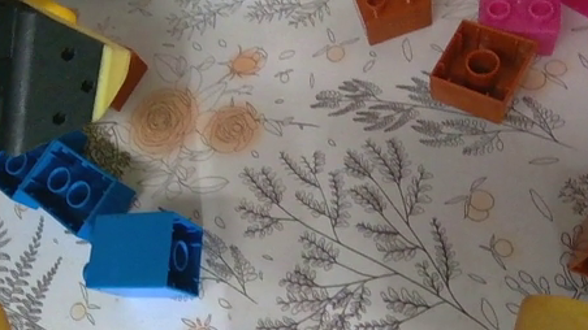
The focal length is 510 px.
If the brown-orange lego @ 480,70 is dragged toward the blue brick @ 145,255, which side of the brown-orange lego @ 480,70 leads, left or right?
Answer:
left
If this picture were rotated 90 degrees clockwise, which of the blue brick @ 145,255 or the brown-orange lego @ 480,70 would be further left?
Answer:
the blue brick
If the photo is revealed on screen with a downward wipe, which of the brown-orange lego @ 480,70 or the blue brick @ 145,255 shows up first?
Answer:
the brown-orange lego
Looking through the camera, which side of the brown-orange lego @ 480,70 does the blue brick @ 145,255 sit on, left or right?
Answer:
left
